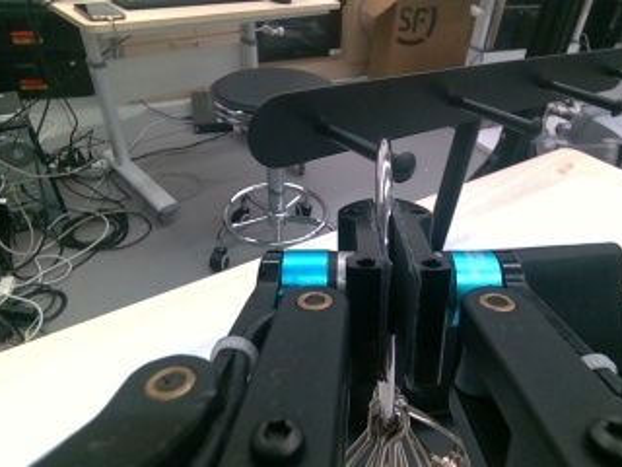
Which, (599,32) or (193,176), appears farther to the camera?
(599,32)

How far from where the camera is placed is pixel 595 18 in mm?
3108

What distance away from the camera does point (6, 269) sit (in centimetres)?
124.1

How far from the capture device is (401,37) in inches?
90.48

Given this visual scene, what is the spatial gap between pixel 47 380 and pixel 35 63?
2383 mm

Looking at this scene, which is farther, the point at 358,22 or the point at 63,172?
the point at 358,22

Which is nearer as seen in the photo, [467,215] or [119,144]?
[467,215]

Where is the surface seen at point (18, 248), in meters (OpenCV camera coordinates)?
(-0.896, 0.045, 1.357)

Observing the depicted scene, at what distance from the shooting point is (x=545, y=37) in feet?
3.546

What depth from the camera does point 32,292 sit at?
4.017 feet

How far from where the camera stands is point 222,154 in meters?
1.884

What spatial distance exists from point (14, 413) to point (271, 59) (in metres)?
2.555

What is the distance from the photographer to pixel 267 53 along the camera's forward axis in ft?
8.246

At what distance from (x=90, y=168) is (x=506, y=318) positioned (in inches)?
74.62

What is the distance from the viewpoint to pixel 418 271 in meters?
0.079

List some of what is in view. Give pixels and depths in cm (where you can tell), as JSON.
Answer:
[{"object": "black hook rack", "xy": [438, 98], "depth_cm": 16.8}, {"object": "silver key ring", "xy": [385, 185]}]

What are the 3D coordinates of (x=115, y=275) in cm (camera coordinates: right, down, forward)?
(-56.8, 12.2, 127.6)

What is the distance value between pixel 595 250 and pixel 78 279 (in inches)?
51.95
